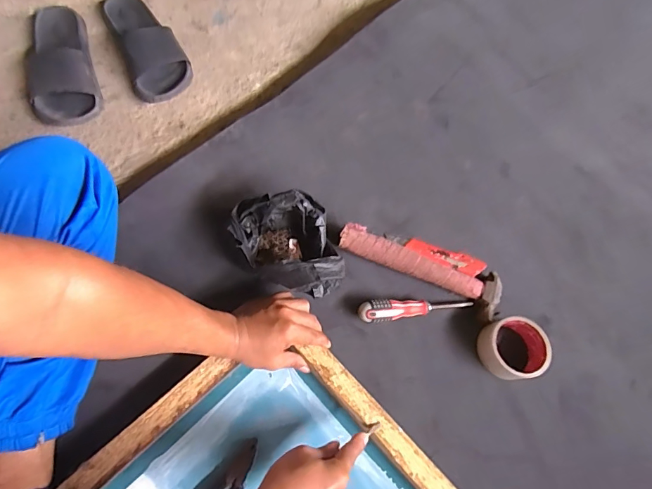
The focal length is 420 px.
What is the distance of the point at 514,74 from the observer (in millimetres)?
839

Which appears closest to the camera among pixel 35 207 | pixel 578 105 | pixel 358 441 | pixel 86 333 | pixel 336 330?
pixel 86 333

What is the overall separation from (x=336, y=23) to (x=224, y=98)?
1.056ft

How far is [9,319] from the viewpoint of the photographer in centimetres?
28.0

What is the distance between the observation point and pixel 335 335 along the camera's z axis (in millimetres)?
639

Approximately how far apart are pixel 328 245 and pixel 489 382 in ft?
1.022

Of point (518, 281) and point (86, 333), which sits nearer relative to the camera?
point (86, 333)

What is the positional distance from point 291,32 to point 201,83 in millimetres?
235

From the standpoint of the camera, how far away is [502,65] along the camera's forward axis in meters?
0.837

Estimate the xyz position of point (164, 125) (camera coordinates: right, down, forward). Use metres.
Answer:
(-0.300, -0.220, 0.751)

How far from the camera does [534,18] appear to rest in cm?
88.7

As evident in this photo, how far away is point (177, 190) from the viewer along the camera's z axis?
667 millimetres

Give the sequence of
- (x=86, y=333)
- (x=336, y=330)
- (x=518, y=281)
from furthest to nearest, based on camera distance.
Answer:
1. (x=518, y=281)
2. (x=336, y=330)
3. (x=86, y=333)

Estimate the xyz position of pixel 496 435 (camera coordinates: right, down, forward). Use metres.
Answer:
(0.237, 0.268, 0.608)

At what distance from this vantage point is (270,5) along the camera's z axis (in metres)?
0.902

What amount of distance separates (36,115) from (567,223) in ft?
3.068

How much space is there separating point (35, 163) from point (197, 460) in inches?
16.79

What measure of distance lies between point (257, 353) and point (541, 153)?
0.619m

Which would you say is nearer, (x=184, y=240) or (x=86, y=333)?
(x=86, y=333)

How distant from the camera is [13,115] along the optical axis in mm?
692

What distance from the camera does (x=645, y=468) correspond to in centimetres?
61.5

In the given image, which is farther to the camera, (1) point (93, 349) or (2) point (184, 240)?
(2) point (184, 240)

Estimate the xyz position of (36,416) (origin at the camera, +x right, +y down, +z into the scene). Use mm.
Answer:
(-341, 202, 465)
